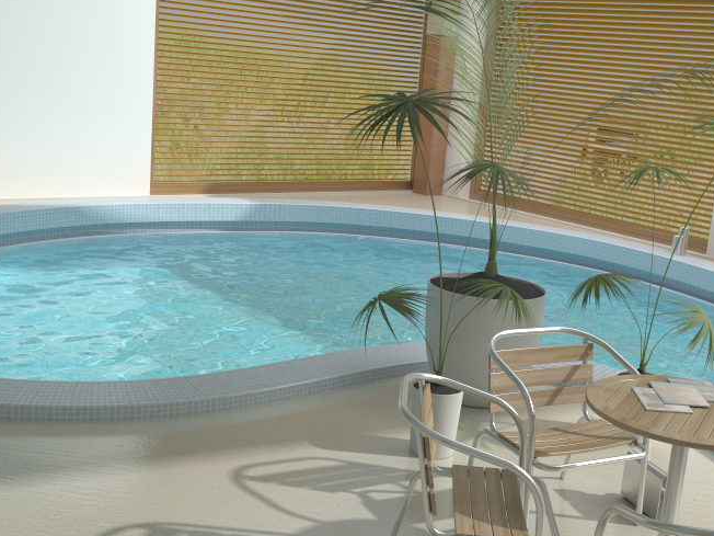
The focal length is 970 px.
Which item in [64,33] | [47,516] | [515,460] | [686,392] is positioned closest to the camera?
[686,392]

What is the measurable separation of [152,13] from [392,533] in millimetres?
8564

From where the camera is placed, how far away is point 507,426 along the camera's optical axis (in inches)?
197

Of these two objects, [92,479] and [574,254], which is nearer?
[92,479]

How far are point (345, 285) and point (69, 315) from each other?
2593mm

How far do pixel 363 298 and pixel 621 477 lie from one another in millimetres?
4305

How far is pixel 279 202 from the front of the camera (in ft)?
37.2

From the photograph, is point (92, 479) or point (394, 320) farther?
point (394, 320)

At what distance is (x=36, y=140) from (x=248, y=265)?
111 inches

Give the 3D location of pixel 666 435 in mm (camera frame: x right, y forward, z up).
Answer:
(980, 3009, -532)

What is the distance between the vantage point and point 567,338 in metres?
7.77

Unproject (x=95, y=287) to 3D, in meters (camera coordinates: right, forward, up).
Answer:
(-2.15, 8.20, -0.16)

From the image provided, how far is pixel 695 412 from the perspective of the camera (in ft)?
10.7

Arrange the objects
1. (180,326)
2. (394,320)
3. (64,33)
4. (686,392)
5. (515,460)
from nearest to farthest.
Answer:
1. (686,392)
2. (515,460)
3. (180,326)
4. (394,320)
5. (64,33)

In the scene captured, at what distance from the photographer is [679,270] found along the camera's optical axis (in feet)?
32.0

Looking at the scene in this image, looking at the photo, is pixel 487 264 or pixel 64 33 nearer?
pixel 487 264

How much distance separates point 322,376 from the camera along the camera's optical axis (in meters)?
5.33

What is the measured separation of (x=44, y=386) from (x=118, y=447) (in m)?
0.70

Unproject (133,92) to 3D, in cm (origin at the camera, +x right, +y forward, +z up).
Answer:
(-246, 1098, 193)

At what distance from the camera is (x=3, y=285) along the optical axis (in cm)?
804

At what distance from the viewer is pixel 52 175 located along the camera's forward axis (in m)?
10.6

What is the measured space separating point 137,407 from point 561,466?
213cm

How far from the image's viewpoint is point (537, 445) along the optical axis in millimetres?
3809
